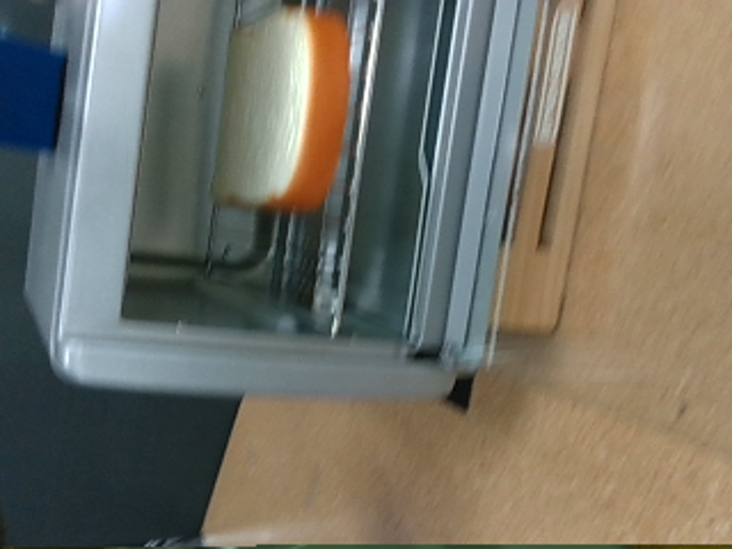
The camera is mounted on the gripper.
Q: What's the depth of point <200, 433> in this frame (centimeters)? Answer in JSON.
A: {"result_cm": 81.1}
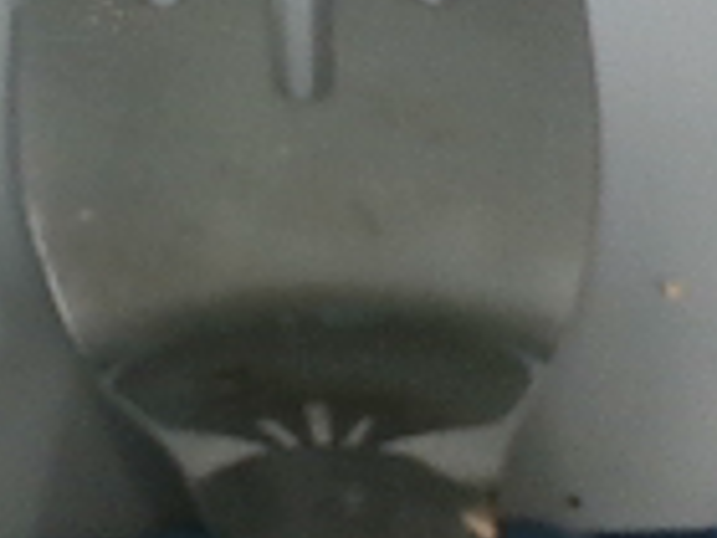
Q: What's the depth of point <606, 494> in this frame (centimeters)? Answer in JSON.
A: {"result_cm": 11.0}
